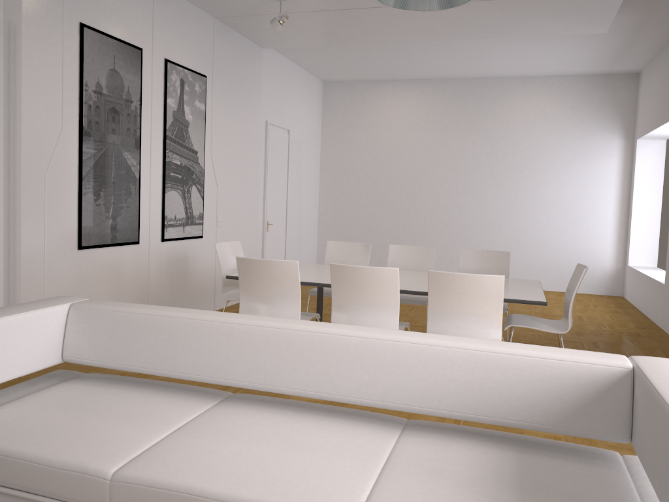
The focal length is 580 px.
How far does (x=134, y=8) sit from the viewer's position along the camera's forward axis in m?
5.13

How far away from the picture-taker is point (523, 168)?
9.58m

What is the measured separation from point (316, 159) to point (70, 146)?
623 centimetres

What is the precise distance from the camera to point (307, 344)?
220cm

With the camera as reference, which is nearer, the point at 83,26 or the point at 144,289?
the point at 83,26

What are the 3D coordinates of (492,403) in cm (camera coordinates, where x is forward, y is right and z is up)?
(198, 54, -56)

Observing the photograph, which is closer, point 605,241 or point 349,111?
point 605,241

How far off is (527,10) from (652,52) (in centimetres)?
311

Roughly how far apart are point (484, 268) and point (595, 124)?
5.02m

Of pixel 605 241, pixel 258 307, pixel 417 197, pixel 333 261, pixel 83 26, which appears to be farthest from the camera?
pixel 417 197

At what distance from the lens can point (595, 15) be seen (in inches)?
231

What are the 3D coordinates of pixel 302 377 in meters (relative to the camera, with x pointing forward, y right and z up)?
(2.19, -0.12, -0.52)

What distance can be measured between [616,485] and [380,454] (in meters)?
0.72

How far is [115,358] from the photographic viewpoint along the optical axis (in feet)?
8.00

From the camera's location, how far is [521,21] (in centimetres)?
616

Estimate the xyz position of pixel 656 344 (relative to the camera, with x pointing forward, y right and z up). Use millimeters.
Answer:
(5967, 3321, -1084)

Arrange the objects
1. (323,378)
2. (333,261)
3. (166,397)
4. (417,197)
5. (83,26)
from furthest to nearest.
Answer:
(417,197) > (333,261) > (83,26) > (166,397) > (323,378)

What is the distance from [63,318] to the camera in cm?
252

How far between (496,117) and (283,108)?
11.7ft

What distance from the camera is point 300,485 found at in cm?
166

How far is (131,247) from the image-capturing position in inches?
208

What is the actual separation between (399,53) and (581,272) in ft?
16.4

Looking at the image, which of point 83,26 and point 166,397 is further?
point 83,26
